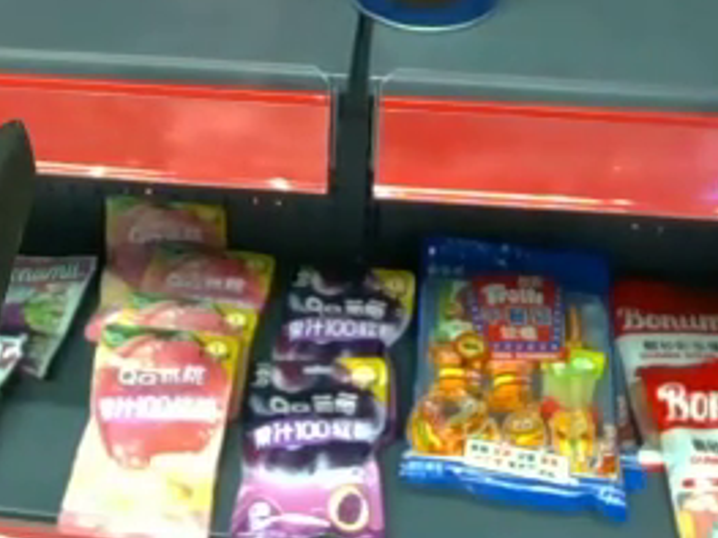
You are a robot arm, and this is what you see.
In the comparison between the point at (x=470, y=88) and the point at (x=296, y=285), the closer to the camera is the point at (x=470, y=88).
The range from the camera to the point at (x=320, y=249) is 31.8 inches.
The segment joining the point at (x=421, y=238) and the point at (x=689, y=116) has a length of 18.6 inches.
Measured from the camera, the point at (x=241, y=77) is 13.7 inches away.
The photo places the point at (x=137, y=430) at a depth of 26.9 inches.
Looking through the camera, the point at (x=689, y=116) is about 13.4 inches away.
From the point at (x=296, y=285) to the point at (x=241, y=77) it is 17.4 inches.
